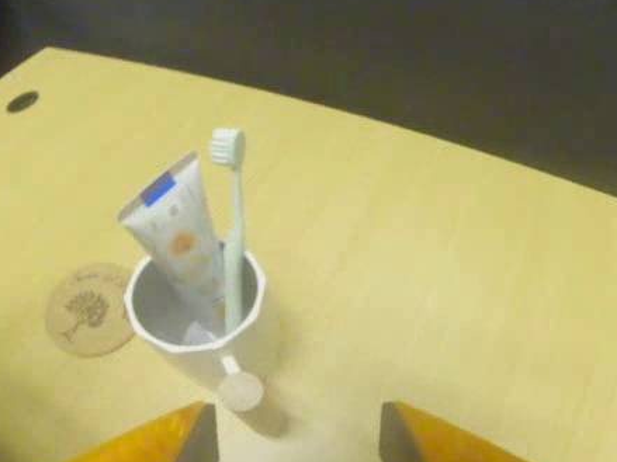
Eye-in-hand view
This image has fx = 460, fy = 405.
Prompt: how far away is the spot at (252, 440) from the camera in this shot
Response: 25.7 centimetres

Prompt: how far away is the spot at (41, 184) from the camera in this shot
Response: 42.8 centimetres

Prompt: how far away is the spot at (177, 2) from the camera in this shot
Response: 57.3 centimetres

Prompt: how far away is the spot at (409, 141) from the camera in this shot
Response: 44.2 centimetres

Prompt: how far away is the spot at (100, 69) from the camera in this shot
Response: 60.3 centimetres

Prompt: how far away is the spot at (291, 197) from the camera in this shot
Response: 39.7 centimetres

